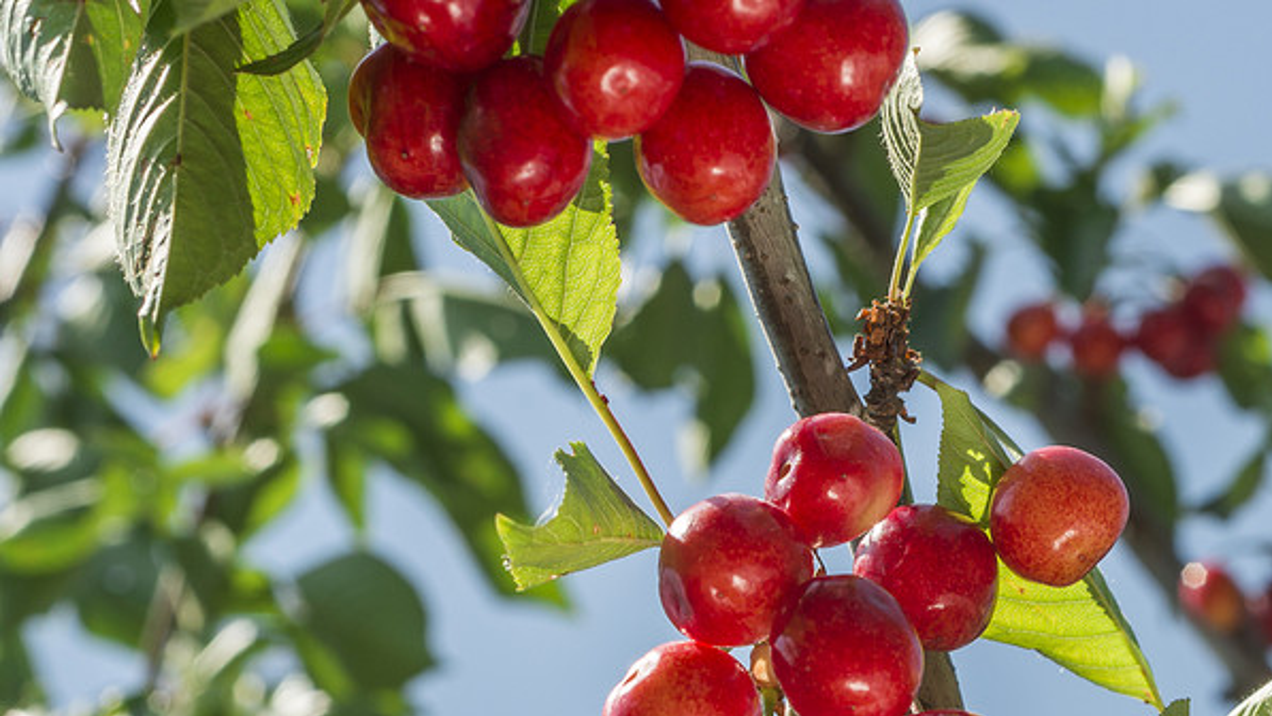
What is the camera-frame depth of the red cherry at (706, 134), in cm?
131.9
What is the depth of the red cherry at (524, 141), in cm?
131.1
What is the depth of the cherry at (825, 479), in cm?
132.7
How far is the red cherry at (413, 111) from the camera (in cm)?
132.3
